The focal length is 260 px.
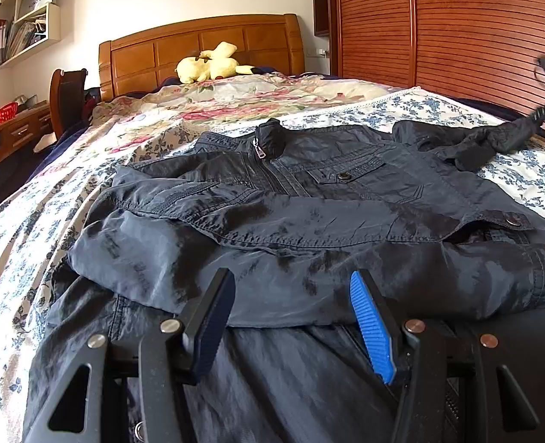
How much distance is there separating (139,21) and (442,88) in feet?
6.188

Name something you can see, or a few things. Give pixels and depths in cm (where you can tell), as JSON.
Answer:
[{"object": "floral bedspread", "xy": [4, 264]}, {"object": "headboard", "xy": [206, 45], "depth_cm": 144.3}]

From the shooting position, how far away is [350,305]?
14.2 cm

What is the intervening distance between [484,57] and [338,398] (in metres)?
1.047

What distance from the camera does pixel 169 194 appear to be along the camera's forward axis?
0.282 m

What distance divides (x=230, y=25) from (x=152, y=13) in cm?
58.8

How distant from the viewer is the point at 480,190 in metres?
0.255

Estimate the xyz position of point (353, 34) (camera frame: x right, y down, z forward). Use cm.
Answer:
(45.6, -109.3, 120.9)

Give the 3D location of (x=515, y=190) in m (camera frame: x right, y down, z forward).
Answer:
(0.372, -0.042, 0.275)

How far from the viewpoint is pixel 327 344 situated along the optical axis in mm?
134

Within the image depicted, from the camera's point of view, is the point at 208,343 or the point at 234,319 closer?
the point at 208,343

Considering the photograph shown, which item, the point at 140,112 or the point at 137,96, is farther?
the point at 137,96

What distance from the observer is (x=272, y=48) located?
157.7 centimetres

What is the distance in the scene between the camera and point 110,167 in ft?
1.495

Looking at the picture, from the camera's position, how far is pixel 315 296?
0.519ft

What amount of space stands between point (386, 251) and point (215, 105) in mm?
1058

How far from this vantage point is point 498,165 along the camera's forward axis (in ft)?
1.117

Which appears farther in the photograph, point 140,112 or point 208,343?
point 140,112
